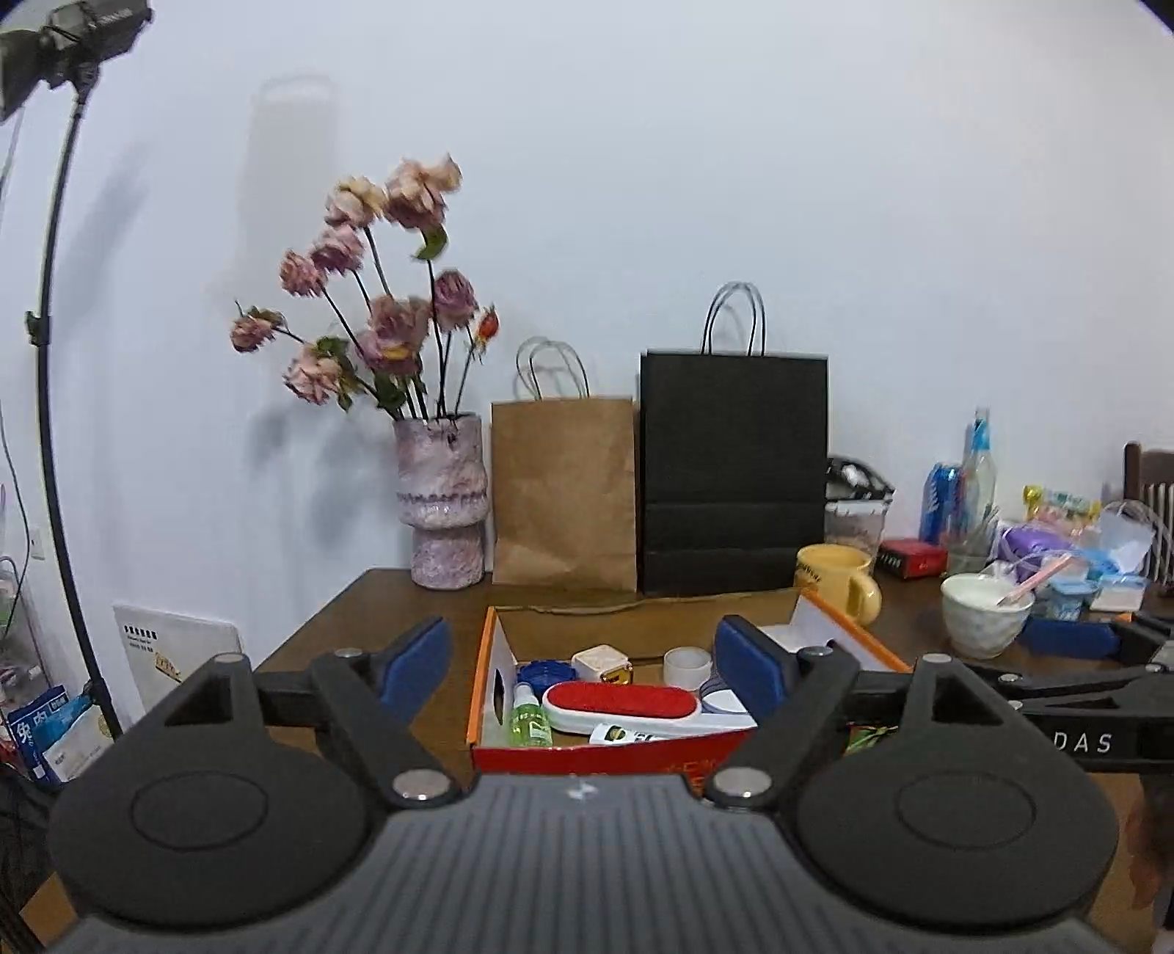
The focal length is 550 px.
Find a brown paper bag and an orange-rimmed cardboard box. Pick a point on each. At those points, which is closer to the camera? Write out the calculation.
Brown paper bag: pixel (564, 461), depth ≈ 75.2 cm
Orange-rimmed cardboard box: pixel (646, 627), depth ≈ 53.1 cm
Comparison: 53.1 < 75.2
Closer: orange-rimmed cardboard box
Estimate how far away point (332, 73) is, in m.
0.694
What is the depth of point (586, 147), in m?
0.719
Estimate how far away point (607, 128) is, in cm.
71.1
